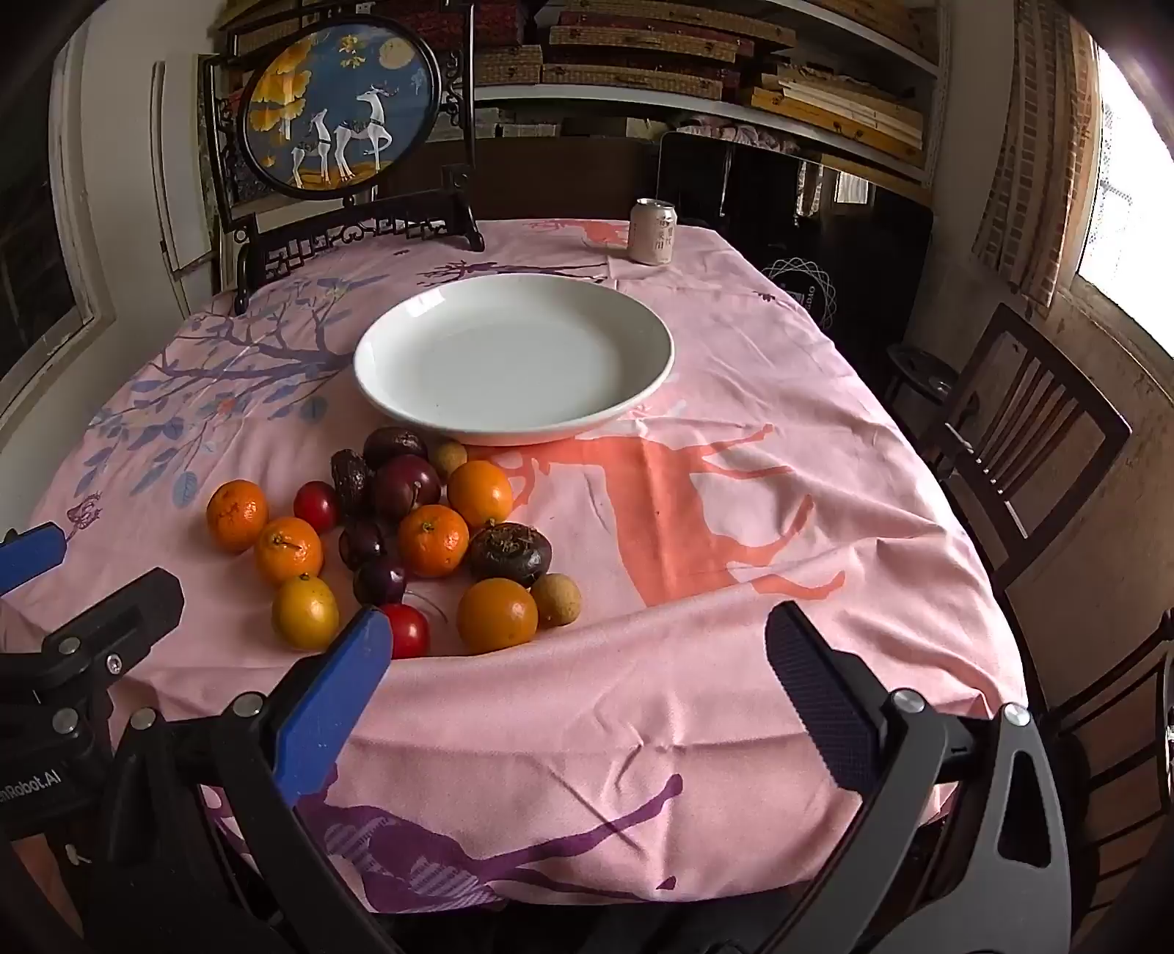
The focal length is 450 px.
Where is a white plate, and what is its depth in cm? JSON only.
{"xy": [491, 359], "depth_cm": 36.1}
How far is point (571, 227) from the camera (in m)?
0.702
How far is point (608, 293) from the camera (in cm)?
40.8
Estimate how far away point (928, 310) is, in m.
1.152
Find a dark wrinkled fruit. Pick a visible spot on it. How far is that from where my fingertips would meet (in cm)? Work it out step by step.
Where the fingertips would meet: pixel (584, 604), depth ≈ 12.9 cm
Dark wrinkled fruit: pixel (511, 551), depth ≈ 21.3 cm
Ahead = object depth - fingertip depth = 21.3 - 12.9 = 8.4 cm
Right of the fingertips ≈ -3.4 cm
Down from the fingertips ≈ -0.2 cm
Straight-line distance = sqrt(ahead^2 + right^2 + down^2) = sqrt(8.4^2 + (-3.4)^2 + (-0.2)^2) = 9.1 cm
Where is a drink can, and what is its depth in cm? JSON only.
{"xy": [654, 220], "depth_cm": 52.8}
